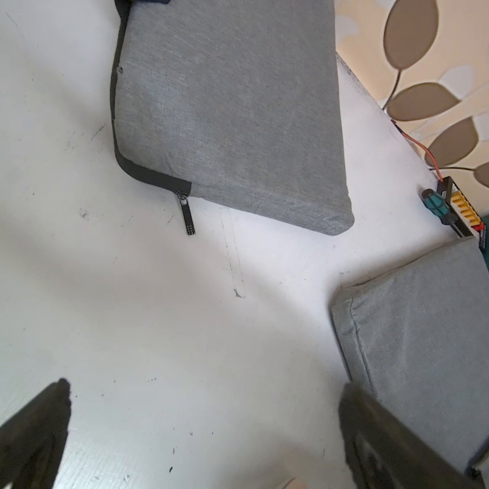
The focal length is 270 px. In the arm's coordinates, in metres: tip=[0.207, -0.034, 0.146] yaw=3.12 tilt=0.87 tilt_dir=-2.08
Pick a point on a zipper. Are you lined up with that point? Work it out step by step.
Zipper: pixel (182, 196)
Spot straight below the gripper: (117, 356)
Error right in the image ≈ 0.044 m
Error up in the image ≈ 0.129 m
Image right, in the arm's axes = (cos(yaw), sin(yaw)) = (cos(3.12), sin(3.12)) = (-1.000, 0.022)
Image up, in the arm's axes = (-sin(yaw), cos(yaw)) = (-0.022, -1.000)
Move = error right × image right + error up × image up = 0.044 × (-1.000, 0.022) + 0.129 × (-0.022, -1.000) = (-0.047, -0.128) m
Target = tip + move = (0.207, -0.034) + (-0.047, -0.128) = (0.160, -0.162) m
Distance to move = √((-0.047)² + (-0.128)²) = 0.136 m
Lined up (within 0.02 m)? 0.136 ≥ 0.02, so no
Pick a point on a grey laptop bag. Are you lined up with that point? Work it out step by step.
Grey laptop bag: pixel (225, 89)
Spot straight below the gripper: (117, 356)
Error right in the image ≈ 0.074 m
Error up in the image ≈ 0.230 m
Image right, in the arm's axes = (cos(yaw), sin(yaw)) = (cos(3.12), sin(3.12)) = (-1.000, 0.022)
Image up, in the arm's axes = (-sin(yaw), cos(yaw)) = (-0.022, -1.000)
Move = error right × image right + error up × image up = 0.074 × (-1.000, 0.022) + 0.230 × (-0.022, -1.000) = (-0.079, -0.228) m
Target = tip + move = (0.207, -0.034) + (-0.079, -0.228) = (0.128, -0.262) m
Distance to move = √((-0.079)² + (-0.228)²) = 0.241 m
Lined up (within 0.02 m)? 0.241 ≥ 0.02, so no
